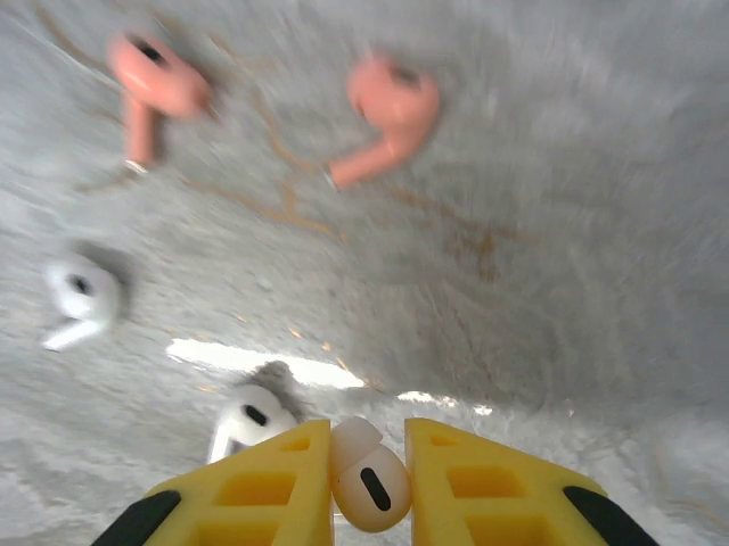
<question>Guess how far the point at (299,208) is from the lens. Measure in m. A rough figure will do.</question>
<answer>0.12 metres or so.</answer>
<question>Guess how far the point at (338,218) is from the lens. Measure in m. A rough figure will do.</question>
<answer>0.11 metres or so.</answer>
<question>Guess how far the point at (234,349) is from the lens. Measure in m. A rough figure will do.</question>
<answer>0.13 metres or so.</answer>
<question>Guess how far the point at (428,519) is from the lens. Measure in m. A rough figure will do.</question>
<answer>0.06 metres or so.</answer>
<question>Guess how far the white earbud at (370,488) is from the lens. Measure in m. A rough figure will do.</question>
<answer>0.08 metres or so.</answer>
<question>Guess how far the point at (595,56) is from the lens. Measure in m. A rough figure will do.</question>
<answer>0.10 metres or so.</answer>
